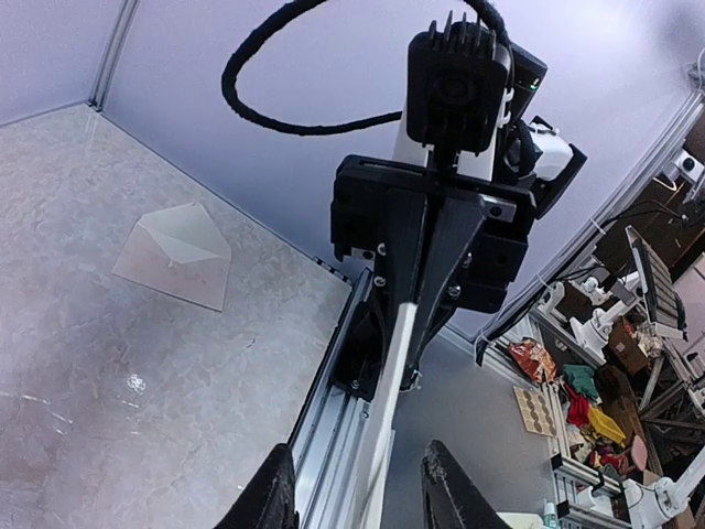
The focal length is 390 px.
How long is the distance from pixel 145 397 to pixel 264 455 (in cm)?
14.5

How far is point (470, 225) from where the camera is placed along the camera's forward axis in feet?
0.515

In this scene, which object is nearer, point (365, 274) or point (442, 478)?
point (442, 478)

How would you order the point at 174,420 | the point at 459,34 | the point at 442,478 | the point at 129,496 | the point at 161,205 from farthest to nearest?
the point at 161,205, the point at 174,420, the point at 129,496, the point at 459,34, the point at 442,478

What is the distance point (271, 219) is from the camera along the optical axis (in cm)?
77.6

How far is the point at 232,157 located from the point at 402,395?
0.542 metres

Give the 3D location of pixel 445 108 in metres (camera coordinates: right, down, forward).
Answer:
(0.034, -0.058, 0.133)

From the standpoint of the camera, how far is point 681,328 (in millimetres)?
690

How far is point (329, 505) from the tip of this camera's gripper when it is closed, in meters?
0.359

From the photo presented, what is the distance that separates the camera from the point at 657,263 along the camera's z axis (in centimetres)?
57.9

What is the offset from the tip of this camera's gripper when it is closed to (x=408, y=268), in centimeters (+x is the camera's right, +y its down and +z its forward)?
(2.0, -4.9, 5.4)

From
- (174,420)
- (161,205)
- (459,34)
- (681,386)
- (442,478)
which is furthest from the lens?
(681,386)

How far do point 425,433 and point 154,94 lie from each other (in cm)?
82.4

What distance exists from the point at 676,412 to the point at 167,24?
4204 mm

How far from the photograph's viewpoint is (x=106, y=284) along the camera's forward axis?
42.2 centimetres

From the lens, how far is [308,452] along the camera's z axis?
16.63 inches

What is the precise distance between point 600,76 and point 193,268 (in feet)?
2.376

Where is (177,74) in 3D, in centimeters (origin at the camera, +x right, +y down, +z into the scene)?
(-35.4, -38.4, 66.6)

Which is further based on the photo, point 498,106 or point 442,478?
point 498,106

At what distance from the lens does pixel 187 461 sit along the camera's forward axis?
335 millimetres

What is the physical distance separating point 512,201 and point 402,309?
3.38 inches

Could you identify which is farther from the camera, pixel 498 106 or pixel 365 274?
pixel 365 274

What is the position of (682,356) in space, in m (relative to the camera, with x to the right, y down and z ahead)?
(3.272, 0.908, 2.826)

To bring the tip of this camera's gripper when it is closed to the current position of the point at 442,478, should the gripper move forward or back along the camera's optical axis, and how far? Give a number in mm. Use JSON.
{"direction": "back", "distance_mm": 21}

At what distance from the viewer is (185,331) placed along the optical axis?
17.69 inches

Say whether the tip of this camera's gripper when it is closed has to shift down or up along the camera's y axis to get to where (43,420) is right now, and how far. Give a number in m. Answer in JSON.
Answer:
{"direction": "down", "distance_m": 0.098}

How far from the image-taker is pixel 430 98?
13.1 cm
